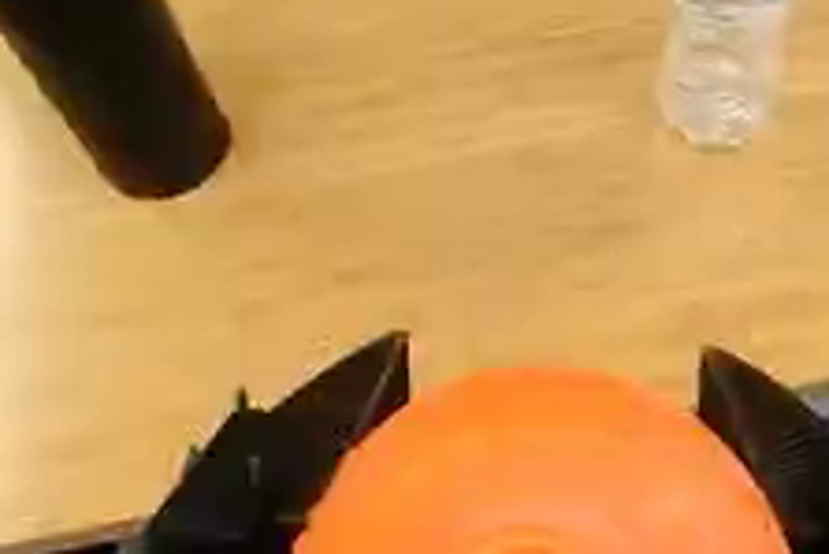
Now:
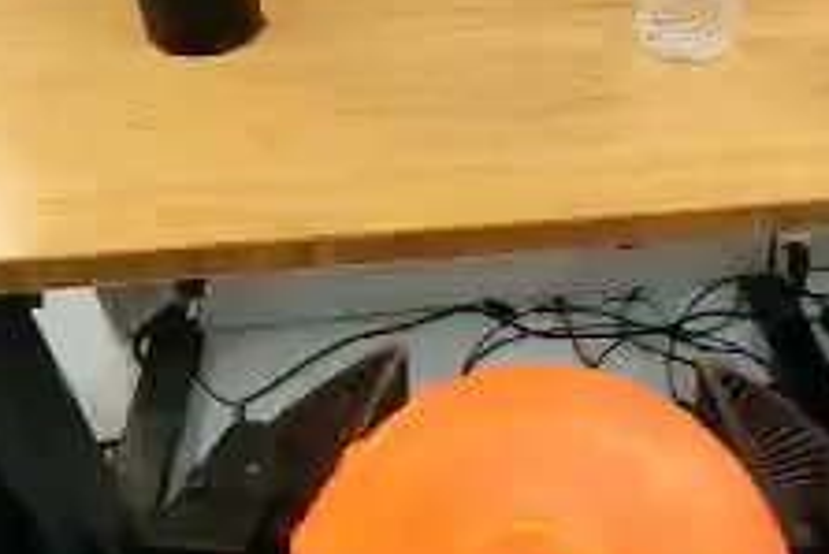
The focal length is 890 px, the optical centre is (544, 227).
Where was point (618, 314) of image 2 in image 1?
hidden
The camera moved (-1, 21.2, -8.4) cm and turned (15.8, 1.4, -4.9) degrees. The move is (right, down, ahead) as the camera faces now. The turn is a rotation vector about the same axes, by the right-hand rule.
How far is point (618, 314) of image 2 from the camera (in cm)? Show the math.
Match in image 1: hidden, so can't triangulate
Depth by eye ~ 138.6 cm
